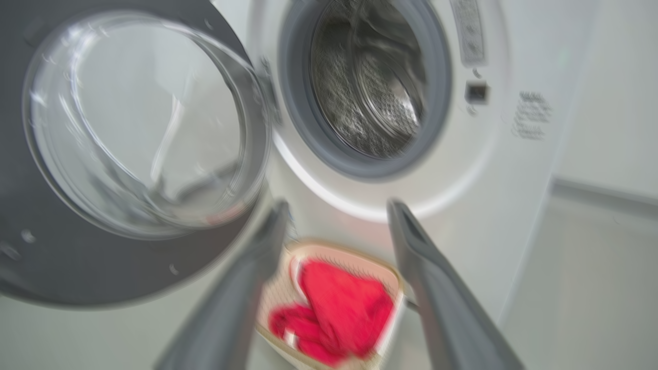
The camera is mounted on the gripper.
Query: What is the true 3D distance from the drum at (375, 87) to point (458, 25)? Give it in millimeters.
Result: 438
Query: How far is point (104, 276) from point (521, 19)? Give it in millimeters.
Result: 515
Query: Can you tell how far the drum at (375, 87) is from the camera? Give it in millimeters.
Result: 697
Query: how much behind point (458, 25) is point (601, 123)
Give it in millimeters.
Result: 364
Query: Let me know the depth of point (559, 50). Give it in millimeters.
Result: 222
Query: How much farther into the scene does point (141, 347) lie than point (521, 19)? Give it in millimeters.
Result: 342
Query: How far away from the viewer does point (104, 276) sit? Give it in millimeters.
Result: 280
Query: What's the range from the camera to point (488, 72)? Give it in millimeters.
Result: 280
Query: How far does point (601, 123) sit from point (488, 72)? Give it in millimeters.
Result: 669
